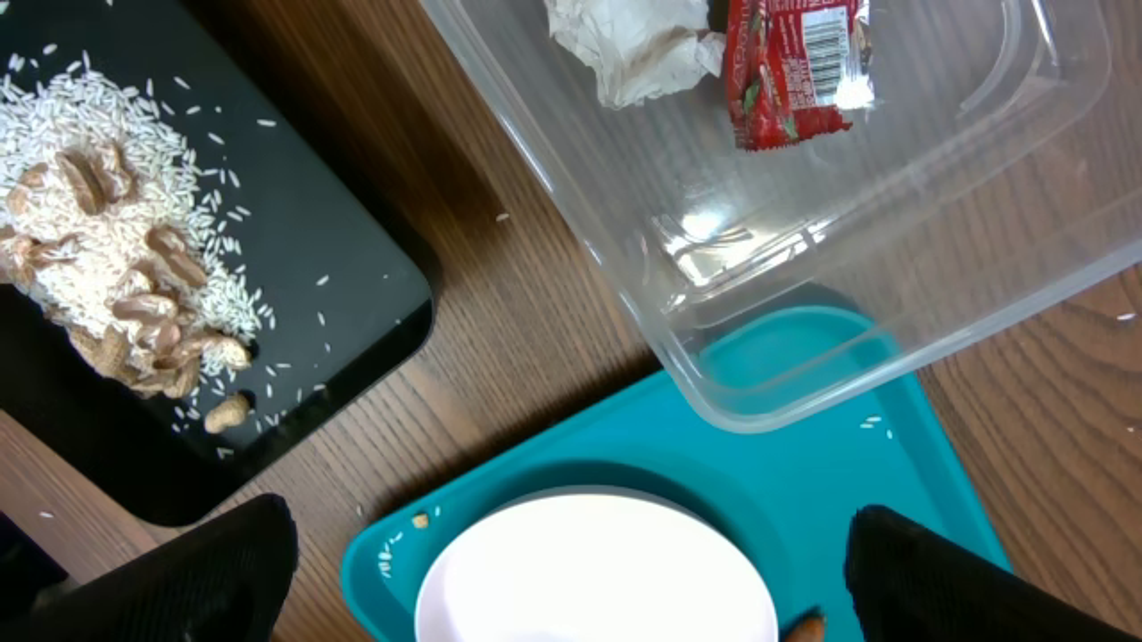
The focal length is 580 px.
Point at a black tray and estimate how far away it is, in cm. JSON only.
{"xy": [339, 305], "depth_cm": 26.5}
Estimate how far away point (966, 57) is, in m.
0.218
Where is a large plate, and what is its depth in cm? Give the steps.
Location: (598, 571)
Opposite edges: (432, 564), (752, 564)
Apparent size = 752 − 432 = 320 px
Actual size ≈ 15.8 cm
Distance = focal length × actual size ÷ apparent size = 580 × 15.8 ÷ 320 = 28.6 cm
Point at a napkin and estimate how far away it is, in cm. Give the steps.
Location: (623, 43)
Opposite edges: (571, 55), (721, 55)
Apparent size = 721 − 571 = 150 px
Actual size ≈ 5.2 cm
Distance = focal length × actual size ÷ apparent size = 580 × 5.2 ÷ 150 = 20.1 cm
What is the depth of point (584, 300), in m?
0.263
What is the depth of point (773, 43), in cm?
19.9
